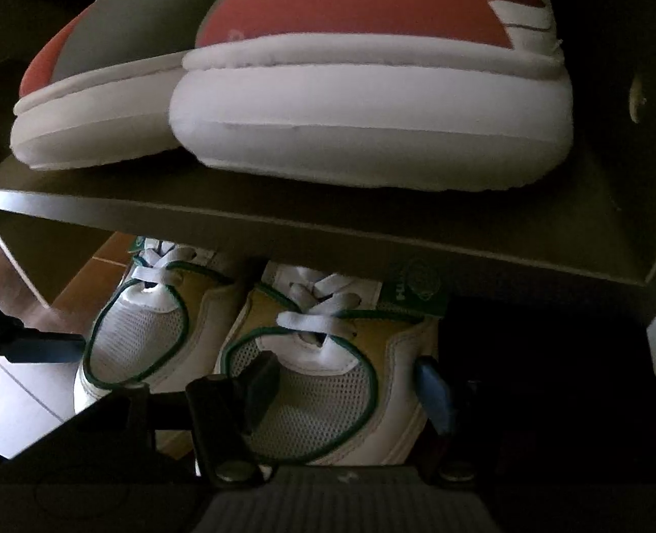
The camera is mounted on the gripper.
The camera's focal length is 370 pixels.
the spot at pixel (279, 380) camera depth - 14.0 centimeters
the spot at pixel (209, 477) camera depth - 5.6 centimeters
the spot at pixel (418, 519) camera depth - 4.6 centimeters
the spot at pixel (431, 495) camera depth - 5.1 centimeters
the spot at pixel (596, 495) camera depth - 4.2 centimeters
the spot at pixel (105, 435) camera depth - 6.1 centimeters
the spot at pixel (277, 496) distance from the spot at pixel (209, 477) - 1.3 centimeters
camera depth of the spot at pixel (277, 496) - 5.1 centimeters
